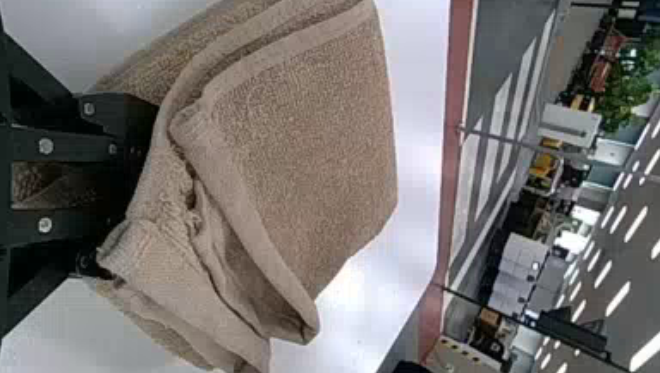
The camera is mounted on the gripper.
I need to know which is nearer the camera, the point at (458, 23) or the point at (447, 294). the point at (458, 23)
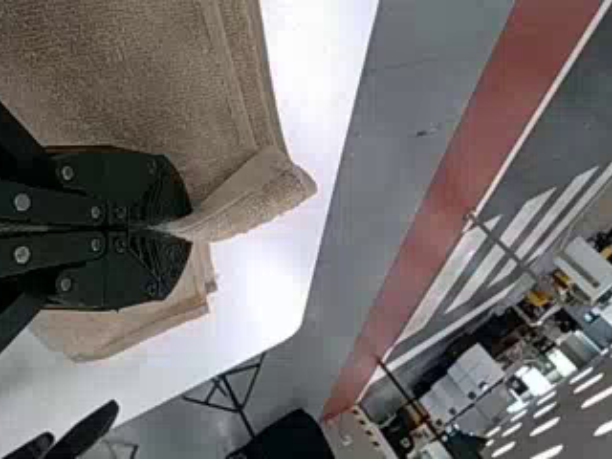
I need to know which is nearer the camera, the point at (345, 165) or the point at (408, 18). the point at (408, 18)
